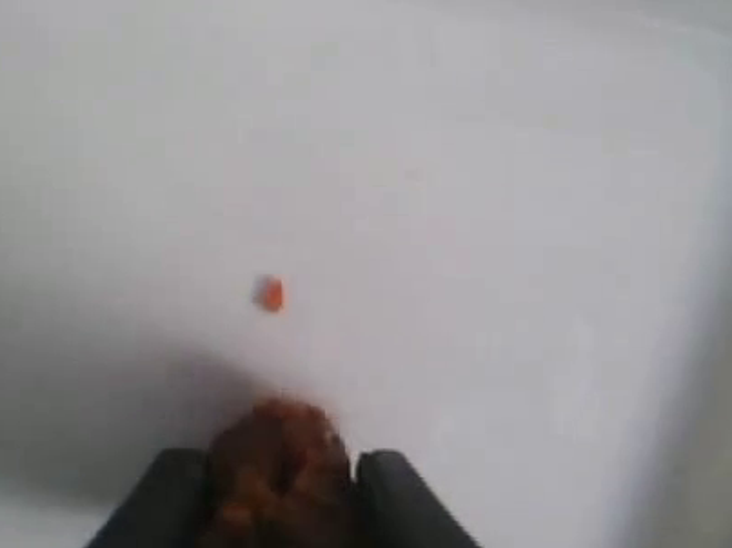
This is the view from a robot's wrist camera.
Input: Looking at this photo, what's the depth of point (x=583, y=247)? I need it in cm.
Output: 12.3
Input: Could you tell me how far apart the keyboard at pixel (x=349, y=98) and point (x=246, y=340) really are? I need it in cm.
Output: Not in this picture
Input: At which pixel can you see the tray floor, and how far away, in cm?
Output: (x=66, y=142), 11.7 cm
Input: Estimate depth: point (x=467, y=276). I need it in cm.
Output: 12.4
